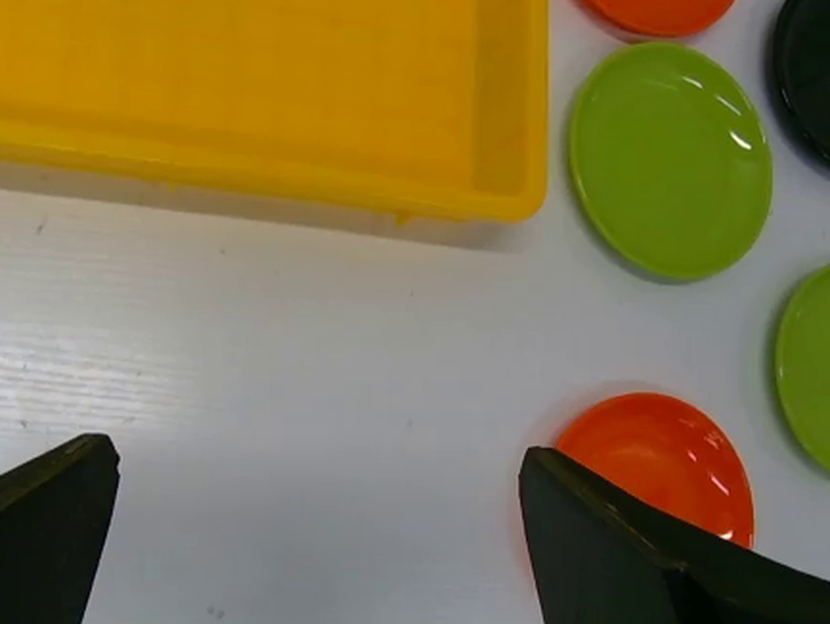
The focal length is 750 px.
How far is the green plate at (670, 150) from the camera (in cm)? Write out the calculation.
Actual size ≈ 14.9 cm
Edge pixels: (630, 48), (710, 274)
Size in pixels = √((710 − 630)² + (274 − 48)²) = 240 px
Depth = focal length × actual size ÷ size in pixels = 750 × 14.9 ÷ 240 = 46.6 cm
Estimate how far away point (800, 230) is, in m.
0.509
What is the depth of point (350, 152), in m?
0.417
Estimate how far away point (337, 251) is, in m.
0.413
